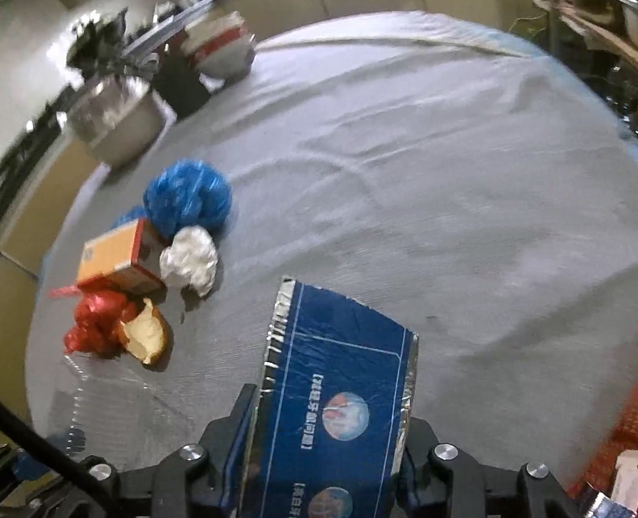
[request] Give the depth of point (512, 84) relative to the camera. Reply in plain English.
[reply] 23.0 centimeters or so.
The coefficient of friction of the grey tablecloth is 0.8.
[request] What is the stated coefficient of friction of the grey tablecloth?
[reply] The stated coefficient of friction of the grey tablecloth is 0.8.
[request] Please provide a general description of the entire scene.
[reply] The photograph shows a table draped in a grey cloth, with a mostly empty surface on the right and a cluster of crumpled items, a small box and clear plastic on the left. A black gripper at the bottom edge is at a blue packet with silvery edges and white printed characters. Bowls and other containers stand near the far left edge of the table.
[request] Tell me the distance between the flat blue foil packet at (332, 440) and point (460, 258). Reply in plain English.
[reply] About 12.6 centimeters, straight-line.
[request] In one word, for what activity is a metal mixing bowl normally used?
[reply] Cooking
[request] If I'm looking through this camera, how far away is the flat blue foil packet at (332, 440)? Reply in plain English.
[reply] Estimated at 7.5 centimeters.
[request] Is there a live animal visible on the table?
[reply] No, there is none.
